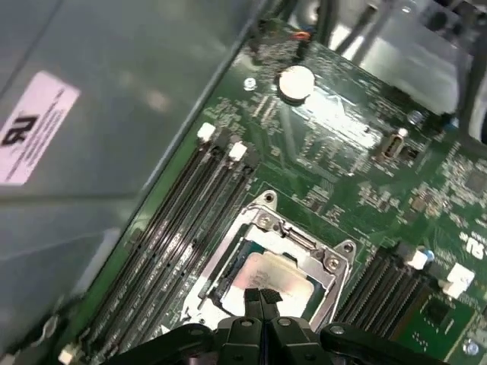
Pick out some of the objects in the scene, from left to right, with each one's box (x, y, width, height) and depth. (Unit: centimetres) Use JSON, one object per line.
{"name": "metal computer case", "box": [0, 0, 264, 354], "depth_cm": 10.4}
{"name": "green motherboard", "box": [61, 22, 426, 343], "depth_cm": 18.1}
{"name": "black RAM slot", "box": [88, 144, 121, 199], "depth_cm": 18.2}
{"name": "black RAM slot", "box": [88, 166, 117, 177], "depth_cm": 18.2}
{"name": "black RAM slot", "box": [100, 148, 122, 208], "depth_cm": 18.1}
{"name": "black RAM slot", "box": [119, 166, 114, 184], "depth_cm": 18.0}
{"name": "black RAM slot", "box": [132, 151, 127, 194], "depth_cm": 16.5}
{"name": "silver CPU processor", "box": [181, 190, 176, 140], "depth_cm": 17.6}
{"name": "black RAM slot", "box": [336, 256, 53, 67], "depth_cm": 17.7}
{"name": "black RAM slot", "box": [357, 265, 46, 66], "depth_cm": 17.5}
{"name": "black RAM slot", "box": [369, 276, 48, 59], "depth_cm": 17.6}
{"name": "black RAM slot", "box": [384, 278, 49, 61], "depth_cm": 17.3}

